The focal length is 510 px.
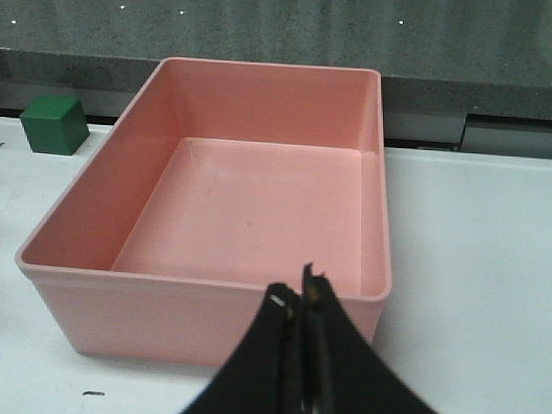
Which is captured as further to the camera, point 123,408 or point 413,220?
point 413,220

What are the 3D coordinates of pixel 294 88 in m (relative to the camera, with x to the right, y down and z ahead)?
(0.021, -0.131, 0.561)

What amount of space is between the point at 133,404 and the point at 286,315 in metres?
0.32

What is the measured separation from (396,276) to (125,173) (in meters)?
0.26

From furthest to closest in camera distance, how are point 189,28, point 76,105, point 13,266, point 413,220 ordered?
point 189,28 → point 76,105 → point 413,220 → point 13,266

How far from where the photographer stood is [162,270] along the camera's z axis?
46.4cm

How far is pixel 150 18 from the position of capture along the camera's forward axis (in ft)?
2.19

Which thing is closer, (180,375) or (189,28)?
(180,375)

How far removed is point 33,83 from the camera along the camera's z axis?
2.054ft

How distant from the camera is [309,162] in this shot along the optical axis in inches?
23.05

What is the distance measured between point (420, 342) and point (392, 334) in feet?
0.07

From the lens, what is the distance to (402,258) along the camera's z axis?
1.568 feet

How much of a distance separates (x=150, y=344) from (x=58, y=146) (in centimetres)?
31.3

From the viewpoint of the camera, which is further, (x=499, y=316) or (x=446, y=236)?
(x=446, y=236)

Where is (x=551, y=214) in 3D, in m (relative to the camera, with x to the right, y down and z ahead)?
(0.281, 0.007, 0.522)

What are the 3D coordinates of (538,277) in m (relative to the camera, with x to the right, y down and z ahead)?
(0.235, 0.063, 0.460)

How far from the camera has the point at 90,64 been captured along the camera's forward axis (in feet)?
1.95

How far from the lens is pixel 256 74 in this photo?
0.56 meters

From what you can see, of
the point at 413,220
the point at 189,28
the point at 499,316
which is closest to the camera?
the point at 499,316

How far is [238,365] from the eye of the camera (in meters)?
0.08

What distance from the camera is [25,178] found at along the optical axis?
1.864ft

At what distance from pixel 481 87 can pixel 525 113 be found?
0.196 ft

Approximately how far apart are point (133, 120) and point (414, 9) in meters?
0.44
